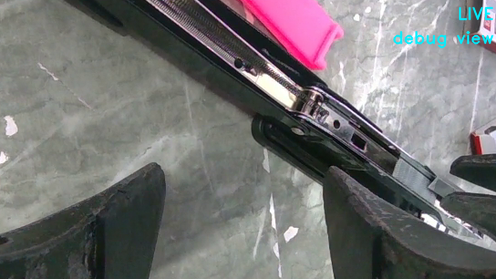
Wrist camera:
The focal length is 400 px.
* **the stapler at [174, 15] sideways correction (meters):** 0.024 to the left
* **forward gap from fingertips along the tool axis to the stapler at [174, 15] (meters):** 0.037
